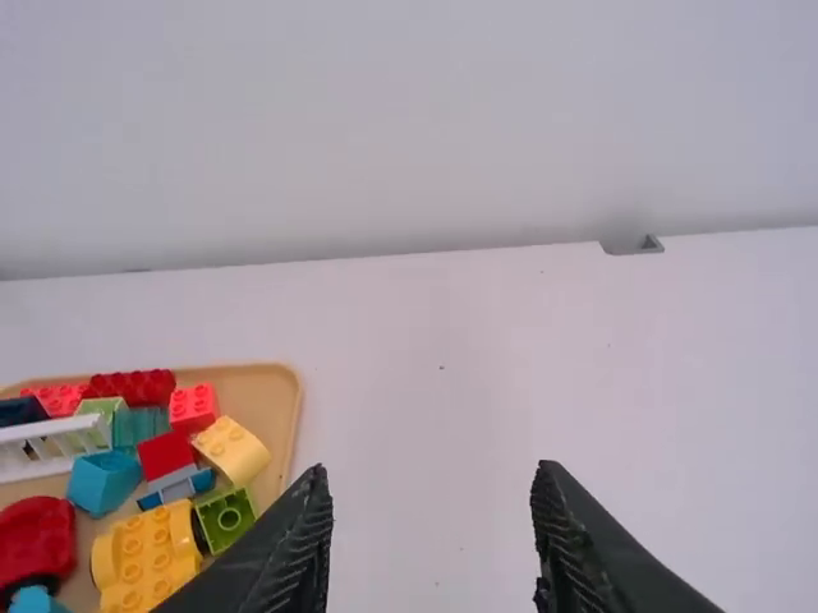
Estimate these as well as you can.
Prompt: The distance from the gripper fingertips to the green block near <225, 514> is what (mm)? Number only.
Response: 271

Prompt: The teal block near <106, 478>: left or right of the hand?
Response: left

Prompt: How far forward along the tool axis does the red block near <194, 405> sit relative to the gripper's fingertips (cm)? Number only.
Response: 24.4

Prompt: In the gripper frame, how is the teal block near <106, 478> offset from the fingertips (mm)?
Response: left by 210, then down by 174, then forward by 178

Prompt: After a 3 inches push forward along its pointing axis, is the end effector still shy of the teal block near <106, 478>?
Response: Yep.

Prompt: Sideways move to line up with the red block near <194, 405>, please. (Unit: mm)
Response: left by 175

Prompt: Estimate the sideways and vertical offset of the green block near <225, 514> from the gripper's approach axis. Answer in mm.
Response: left by 125, then down by 183

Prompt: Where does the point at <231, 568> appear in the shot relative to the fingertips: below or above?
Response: Below.

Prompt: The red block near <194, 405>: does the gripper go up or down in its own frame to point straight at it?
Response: down

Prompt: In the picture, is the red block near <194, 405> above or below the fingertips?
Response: Above.

